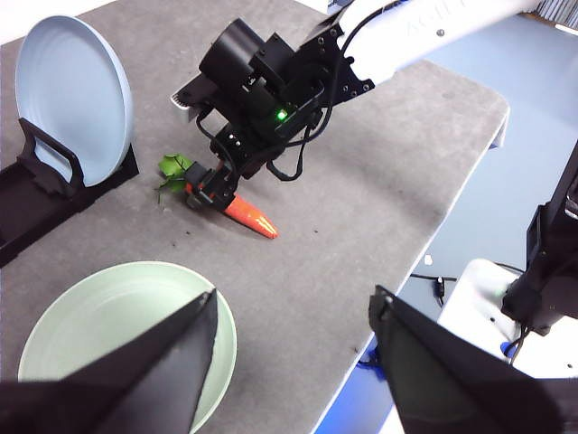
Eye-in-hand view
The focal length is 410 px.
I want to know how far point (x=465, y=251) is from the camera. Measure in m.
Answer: I'd estimate 1.453m.
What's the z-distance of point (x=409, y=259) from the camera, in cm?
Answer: It's about 53.3cm away.
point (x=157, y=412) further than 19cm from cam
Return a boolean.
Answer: false
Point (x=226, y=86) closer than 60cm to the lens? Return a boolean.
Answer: true
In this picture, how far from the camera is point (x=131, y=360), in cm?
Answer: It's about 8.5cm away.
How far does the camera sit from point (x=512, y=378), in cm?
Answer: 7.3cm.
